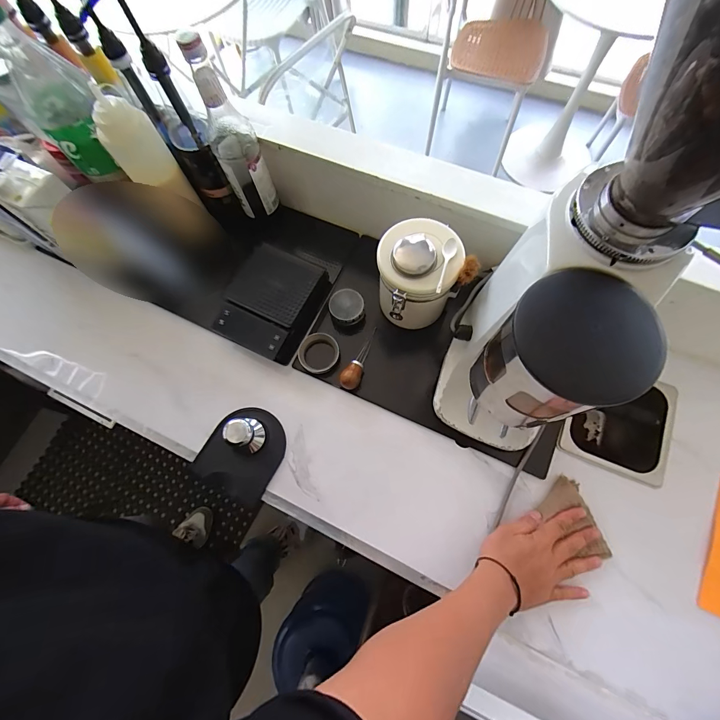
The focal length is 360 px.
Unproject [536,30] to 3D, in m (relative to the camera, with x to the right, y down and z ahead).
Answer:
(0.686, -1.284, 1.391)

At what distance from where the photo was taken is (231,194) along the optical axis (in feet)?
2.142

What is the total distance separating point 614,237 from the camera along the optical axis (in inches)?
12.46

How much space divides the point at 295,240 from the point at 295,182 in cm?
11.3

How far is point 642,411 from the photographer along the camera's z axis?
57.8 centimetres

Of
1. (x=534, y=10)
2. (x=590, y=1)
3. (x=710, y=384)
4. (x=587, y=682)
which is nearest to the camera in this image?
(x=587, y=682)

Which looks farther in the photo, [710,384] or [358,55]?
[358,55]

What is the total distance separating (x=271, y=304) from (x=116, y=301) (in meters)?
0.322

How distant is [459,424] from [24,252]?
88.1 centimetres

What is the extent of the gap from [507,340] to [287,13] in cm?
182.8

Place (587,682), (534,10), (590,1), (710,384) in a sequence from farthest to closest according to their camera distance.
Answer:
(534,10)
(590,1)
(710,384)
(587,682)

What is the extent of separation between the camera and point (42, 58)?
1.539 ft

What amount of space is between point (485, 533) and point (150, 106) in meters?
0.850

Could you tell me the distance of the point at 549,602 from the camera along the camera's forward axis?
500mm

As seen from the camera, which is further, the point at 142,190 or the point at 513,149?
the point at 513,149

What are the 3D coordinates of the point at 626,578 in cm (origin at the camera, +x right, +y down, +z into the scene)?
(38.2, 31.2, 51.1)

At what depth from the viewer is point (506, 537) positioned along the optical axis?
492 mm

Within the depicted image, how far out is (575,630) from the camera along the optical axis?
49.1cm

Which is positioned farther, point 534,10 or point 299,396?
point 534,10

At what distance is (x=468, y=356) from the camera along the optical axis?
551 millimetres

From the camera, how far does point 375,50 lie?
63.31 inches

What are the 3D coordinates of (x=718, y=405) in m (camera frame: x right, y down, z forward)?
(0.565, 0.072, 0.563)

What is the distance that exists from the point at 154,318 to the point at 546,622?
794 mm
